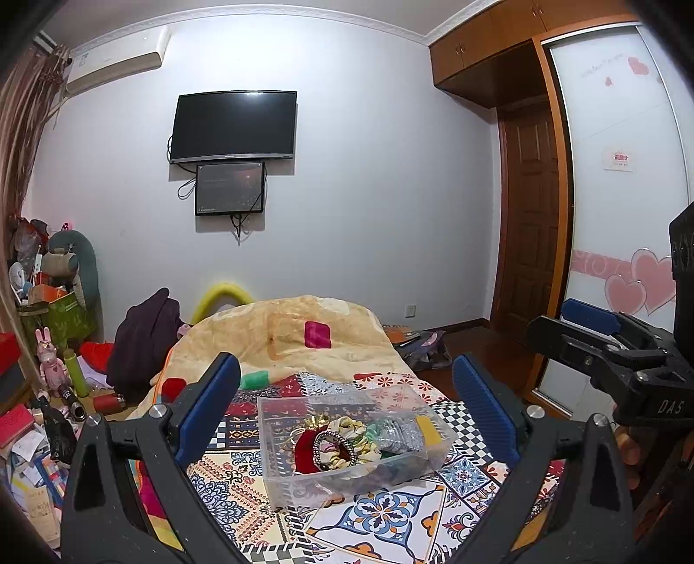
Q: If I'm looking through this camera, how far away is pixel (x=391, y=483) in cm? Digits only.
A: 28.2
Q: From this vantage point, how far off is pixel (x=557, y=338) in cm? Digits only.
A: 9.8
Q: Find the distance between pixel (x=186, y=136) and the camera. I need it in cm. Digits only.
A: 112.5
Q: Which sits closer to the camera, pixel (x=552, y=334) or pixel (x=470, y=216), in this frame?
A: pixel (x=552, y=334)
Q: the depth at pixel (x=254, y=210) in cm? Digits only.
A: 137.1
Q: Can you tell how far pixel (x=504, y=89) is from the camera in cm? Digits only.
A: 140.5
